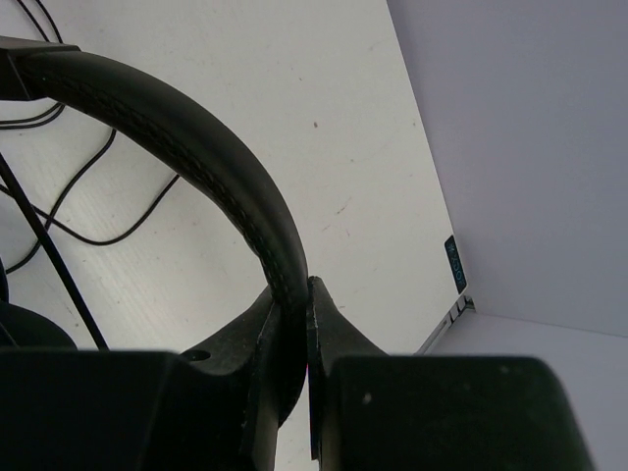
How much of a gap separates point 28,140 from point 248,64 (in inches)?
8.74

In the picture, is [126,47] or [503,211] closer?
[126,47]

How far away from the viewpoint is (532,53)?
0.47 metres

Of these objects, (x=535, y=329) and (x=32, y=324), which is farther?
(x=535, y=329)

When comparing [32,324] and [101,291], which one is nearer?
[32,324]

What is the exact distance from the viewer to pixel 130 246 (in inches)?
13.30

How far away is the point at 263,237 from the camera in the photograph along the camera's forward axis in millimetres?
99

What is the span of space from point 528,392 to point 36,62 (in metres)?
0.11

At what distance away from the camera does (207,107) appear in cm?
38.2

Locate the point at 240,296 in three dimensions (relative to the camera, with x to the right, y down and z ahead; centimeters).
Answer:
(-7.8, 5.9, 41.0)

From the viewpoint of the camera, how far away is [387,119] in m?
0.56

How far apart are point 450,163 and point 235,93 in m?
0.38

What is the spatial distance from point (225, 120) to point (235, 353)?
35.8 centimetres

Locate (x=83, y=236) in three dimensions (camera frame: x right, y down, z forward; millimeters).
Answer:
(-190, -4, 314)

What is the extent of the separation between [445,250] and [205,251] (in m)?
0.44

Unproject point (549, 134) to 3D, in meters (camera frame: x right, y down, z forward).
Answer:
(0.312, -0.141, 0.503)

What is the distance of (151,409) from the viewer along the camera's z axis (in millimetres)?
34

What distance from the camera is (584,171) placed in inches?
19.59

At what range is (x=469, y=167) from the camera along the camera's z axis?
1.985 ft

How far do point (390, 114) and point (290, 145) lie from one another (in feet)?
0.64

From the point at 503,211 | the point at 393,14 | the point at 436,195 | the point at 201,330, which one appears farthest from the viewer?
the point at 436,195

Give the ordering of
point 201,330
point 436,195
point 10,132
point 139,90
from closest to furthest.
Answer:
point 139,90, point 10,132, point 201,330, point 436,195

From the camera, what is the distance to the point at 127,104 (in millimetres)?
87
